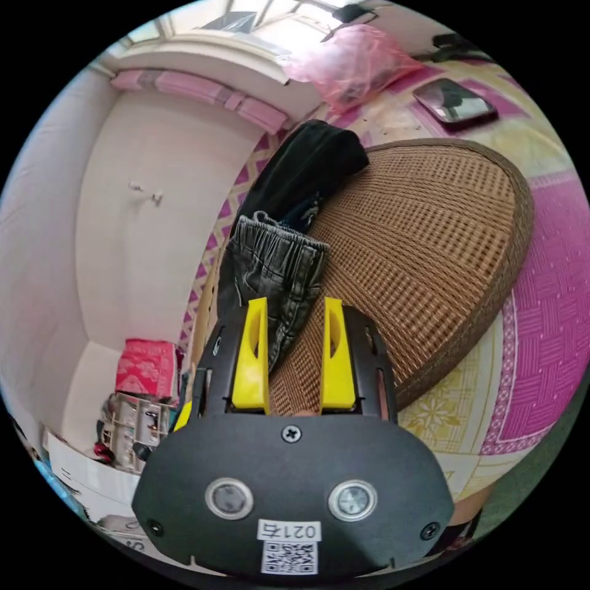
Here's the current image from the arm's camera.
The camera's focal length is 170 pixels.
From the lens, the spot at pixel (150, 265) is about 1.67 metres away.
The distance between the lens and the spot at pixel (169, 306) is 2.09 metres.
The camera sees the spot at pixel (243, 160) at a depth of 1.38 metres.
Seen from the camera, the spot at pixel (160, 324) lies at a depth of 2.20 metres.
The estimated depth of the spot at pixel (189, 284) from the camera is 2.02 metres.
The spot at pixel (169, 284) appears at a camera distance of 1.91 metres.
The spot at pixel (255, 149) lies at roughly 1.33 metres from the camera.
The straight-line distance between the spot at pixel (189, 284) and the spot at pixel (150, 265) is 0.58 metres.
